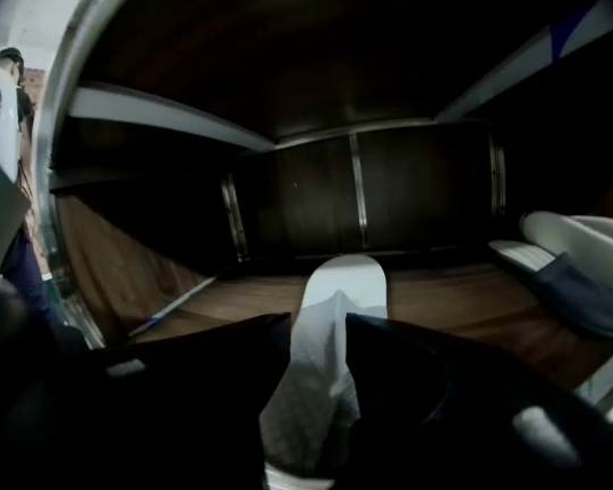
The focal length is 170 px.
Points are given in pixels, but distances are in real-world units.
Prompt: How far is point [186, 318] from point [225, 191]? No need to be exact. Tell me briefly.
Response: Estimated: 0.35 m.

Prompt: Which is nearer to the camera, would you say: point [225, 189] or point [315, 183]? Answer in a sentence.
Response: Point [315, 183] is in front.

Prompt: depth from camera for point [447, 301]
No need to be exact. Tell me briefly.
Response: 0.18 m or so.

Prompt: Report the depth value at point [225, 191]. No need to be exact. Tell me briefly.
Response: Estimated at 0.46 m.

